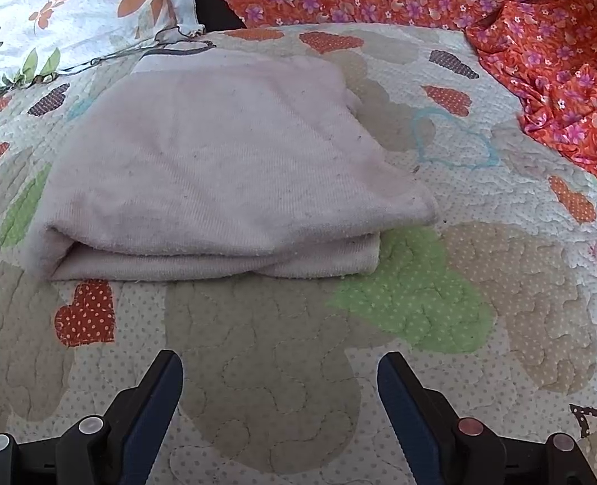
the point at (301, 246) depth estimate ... 6.4in
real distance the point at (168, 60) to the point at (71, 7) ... 10.5in
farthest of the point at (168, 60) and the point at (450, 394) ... the point at (168, 60)
